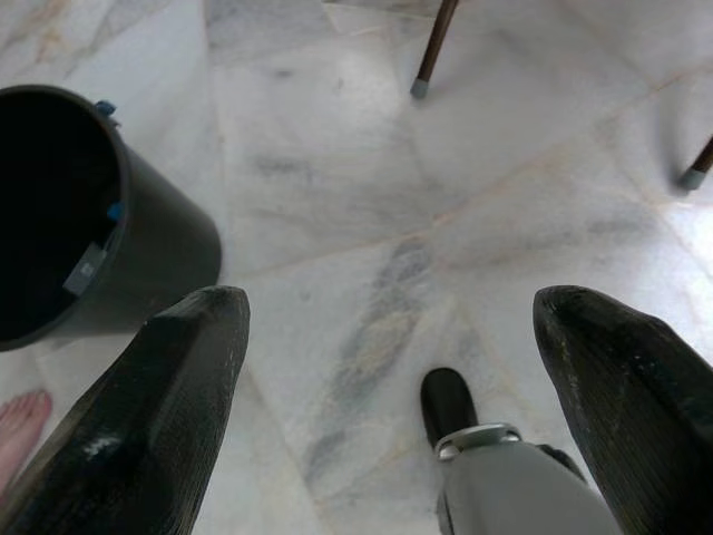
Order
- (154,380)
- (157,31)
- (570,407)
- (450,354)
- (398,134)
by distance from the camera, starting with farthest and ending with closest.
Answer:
(157,31)
(398,134)
(450,354)
(570,407)
(154,380)

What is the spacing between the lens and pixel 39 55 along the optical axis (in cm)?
88.0

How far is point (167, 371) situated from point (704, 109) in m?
0.826

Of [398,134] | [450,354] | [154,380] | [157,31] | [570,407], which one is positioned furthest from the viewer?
[157,31]

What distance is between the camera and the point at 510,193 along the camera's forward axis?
0.667 metres

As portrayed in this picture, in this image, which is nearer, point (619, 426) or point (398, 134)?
point (619, 426)

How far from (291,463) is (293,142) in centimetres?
50.1

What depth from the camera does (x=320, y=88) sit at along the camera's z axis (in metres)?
0.758

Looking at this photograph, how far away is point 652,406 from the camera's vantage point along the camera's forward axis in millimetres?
63

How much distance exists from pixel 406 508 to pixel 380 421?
0.386 ft

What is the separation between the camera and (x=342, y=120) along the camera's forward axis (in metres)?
0.739

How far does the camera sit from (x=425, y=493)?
1.995 ft

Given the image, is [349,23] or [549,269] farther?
[349,23]

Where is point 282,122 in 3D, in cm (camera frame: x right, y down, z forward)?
(-12.8, -25.0, 75.8)

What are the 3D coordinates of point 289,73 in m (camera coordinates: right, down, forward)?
(-0.120, -0.341, 0.776)

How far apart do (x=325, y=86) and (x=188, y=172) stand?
0.276 m

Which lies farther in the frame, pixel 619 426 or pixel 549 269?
pixel 549 269

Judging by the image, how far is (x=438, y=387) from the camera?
0.613 metres

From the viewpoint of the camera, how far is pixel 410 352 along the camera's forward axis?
2.122 feet

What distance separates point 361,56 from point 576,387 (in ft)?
2.542

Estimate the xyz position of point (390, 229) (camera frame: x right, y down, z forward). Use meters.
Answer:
(0.049, -0.062, 0.687)

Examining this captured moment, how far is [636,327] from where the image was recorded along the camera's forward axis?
70 mm

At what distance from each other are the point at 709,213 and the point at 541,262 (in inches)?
9.31
